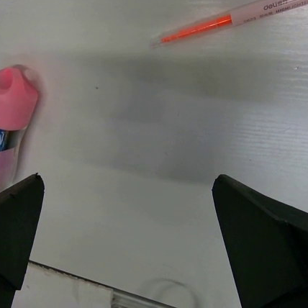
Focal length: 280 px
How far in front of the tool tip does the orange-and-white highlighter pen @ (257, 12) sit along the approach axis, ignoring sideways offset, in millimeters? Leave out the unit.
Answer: 80
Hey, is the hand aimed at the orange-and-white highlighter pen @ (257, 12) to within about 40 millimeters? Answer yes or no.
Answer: No.
